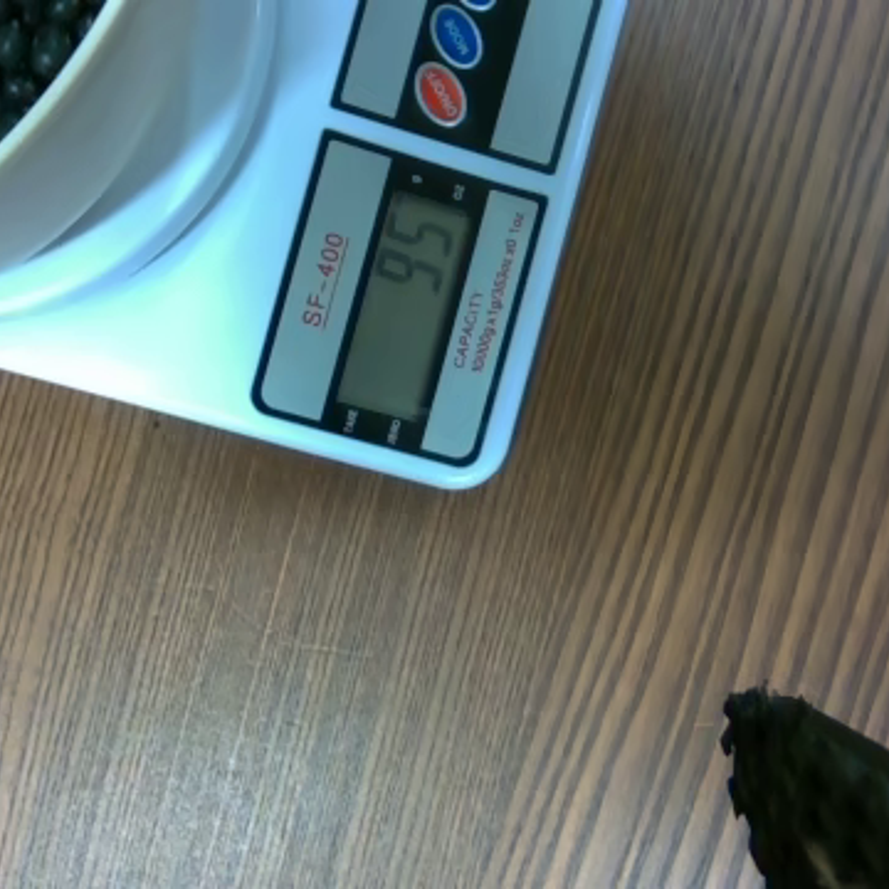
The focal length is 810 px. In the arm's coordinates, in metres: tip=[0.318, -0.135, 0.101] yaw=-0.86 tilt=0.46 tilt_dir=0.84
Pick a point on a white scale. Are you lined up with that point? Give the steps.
White scale: at (292, 292)
Going straight down, the gripper lands at: (406, 578)
Error right in the picture ≈ -0.026 m
Error up in the picture ≈ 0.070 m
Picture right, in the arm's axes = (cos(yaw), sin(yaw)) = (cos(-0.86), sin(-0.86)) = (0.652, -0.758)
Picture up, in the arm's axes = (-sin(yaw), cos(yaw)) = (0.758, 0.652)
Move = error right × picture right + error up × picture up = -0.026 × (0.652, -0.758) + 0.070 × (0.758, 0.652) = (0.036, 0.065) m
New position = tip + move = (0.318, -0.135) + (0.036, 0.065) = (0.354, -0.070) m
Distance to move = √(0.036² + 0.065²) = 0.074 m
Lined up (within 0.02 m)? 0.074 ≥ 0.02, so no
